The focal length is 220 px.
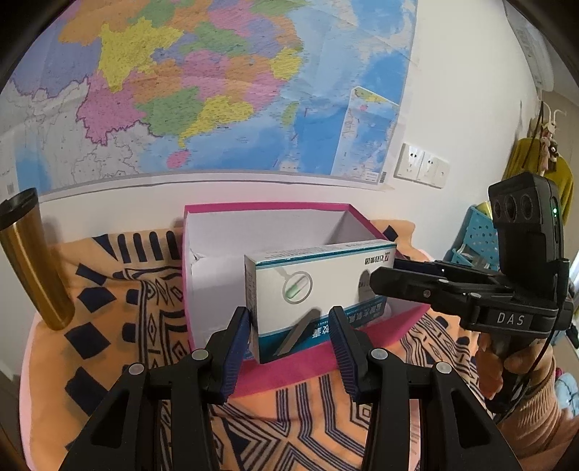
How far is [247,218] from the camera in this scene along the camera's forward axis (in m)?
0.346

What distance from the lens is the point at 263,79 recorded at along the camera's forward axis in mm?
258

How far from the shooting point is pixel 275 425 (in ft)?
0.585

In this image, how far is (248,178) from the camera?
351mm

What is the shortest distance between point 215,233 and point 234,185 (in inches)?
3.38

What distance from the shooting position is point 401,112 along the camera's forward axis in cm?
36.2

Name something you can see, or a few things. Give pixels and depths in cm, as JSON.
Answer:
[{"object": "pink box", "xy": [268, 210], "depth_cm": 35.1}]

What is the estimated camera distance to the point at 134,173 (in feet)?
0.877

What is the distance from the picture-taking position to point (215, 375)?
0.067m

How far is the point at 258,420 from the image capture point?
0.587 ft

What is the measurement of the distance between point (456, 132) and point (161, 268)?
2.636 feet

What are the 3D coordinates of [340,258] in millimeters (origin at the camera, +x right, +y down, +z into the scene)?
(29, 3, 129)

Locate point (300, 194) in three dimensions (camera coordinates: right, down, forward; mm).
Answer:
(20, -111, 408)

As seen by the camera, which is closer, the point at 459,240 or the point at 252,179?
the point at 252,179

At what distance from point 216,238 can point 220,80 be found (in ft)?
0.823

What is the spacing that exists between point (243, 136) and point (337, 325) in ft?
1.022

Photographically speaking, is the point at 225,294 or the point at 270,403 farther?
the point at 225,294

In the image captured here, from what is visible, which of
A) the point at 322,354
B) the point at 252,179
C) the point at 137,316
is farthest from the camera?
the point at 252,179
